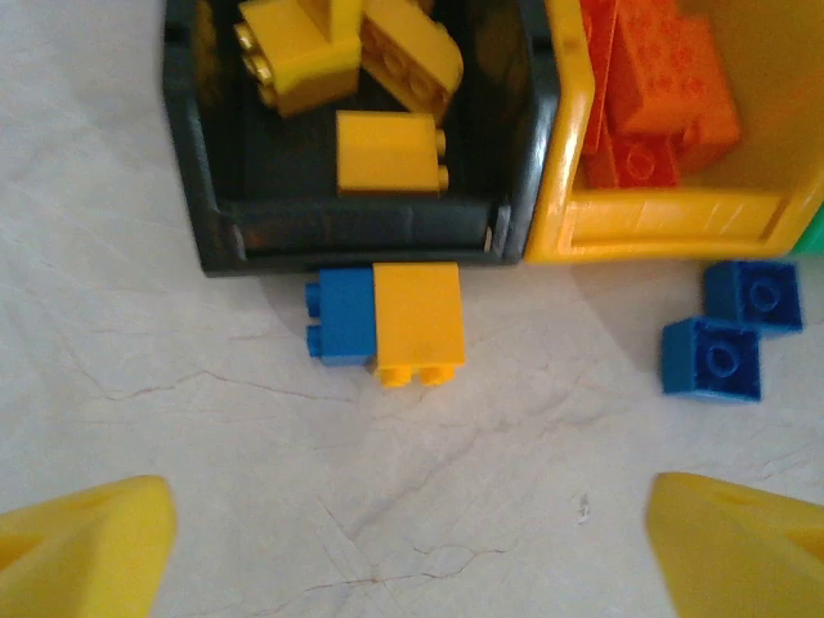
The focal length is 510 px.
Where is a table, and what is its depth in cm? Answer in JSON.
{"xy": [156, 425], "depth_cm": 19.1}
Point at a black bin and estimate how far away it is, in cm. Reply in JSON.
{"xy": [361, 238], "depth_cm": 18.2}
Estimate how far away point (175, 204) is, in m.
0.21
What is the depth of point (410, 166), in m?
0.19
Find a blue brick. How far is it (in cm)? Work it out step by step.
Pixel: (341, 317)
Edge pixels: (339, 269), (342, 363)
Apparent span = sqrt((342 - 339)^2 + (363 - 269)^2) = 94 px
True span ≈ 3.4 cm
Depth = focal length * true span / apparent span = 510 * 3.4 / 94 = 18.4 cm
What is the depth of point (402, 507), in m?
0.20
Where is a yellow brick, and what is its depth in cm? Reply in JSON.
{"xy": [420, 322], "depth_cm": 18.3}
